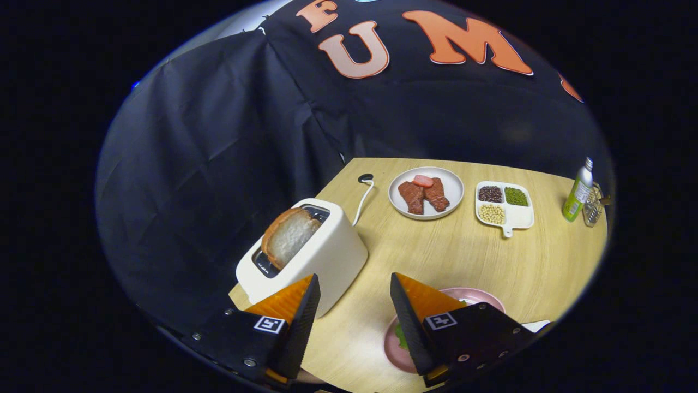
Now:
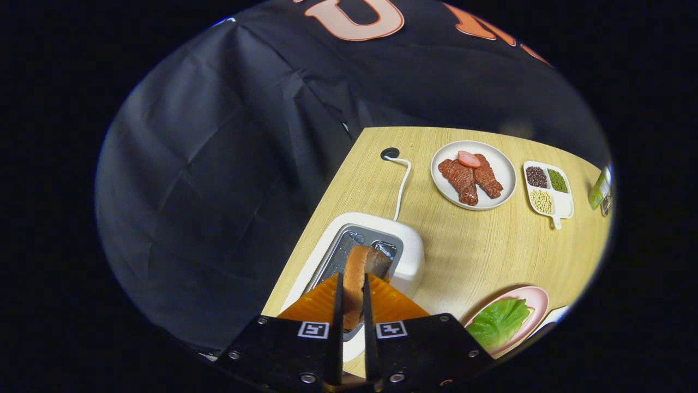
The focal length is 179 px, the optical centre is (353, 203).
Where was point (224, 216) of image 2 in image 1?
[225, 211]
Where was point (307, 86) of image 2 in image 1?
[314, 116]
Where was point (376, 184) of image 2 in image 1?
[347, 199]
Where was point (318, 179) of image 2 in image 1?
hidden
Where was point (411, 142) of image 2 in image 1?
[385, 169]
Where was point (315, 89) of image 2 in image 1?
[320, 120]
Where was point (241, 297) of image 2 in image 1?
[218, 287]
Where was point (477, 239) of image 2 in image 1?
[418, 242]
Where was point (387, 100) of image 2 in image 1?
[377, 135]
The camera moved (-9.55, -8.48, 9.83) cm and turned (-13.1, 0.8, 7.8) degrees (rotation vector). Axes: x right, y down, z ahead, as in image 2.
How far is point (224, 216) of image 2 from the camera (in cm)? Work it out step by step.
In image 1: (225, 211)
Lens distortion: too large to triangulate
Depth: about 55.9 cm
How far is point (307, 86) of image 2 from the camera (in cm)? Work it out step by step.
In image 1: (314, 116)
Lens distortion: too large to triangulate
Depth: about 59.9 cm
